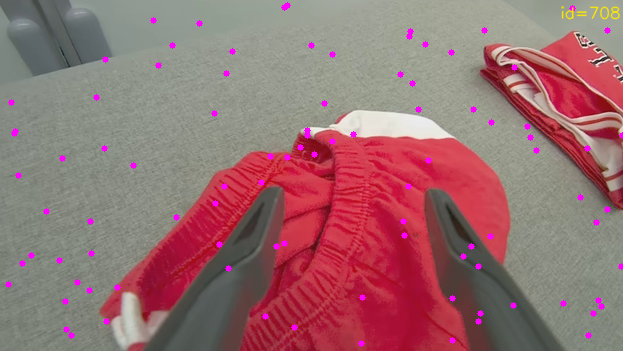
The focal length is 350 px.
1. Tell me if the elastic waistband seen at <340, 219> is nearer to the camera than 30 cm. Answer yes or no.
yes
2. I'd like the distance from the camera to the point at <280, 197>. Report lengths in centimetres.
10.1
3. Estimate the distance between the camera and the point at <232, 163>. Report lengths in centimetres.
23.6
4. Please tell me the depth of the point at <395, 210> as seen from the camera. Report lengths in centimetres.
15.5
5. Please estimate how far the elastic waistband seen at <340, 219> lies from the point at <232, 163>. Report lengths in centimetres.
11.0
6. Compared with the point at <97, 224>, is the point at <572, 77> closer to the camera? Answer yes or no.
no
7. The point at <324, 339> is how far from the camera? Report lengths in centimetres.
12.6
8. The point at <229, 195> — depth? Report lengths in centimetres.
15.4
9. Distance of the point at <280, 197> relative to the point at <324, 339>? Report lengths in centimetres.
6.1
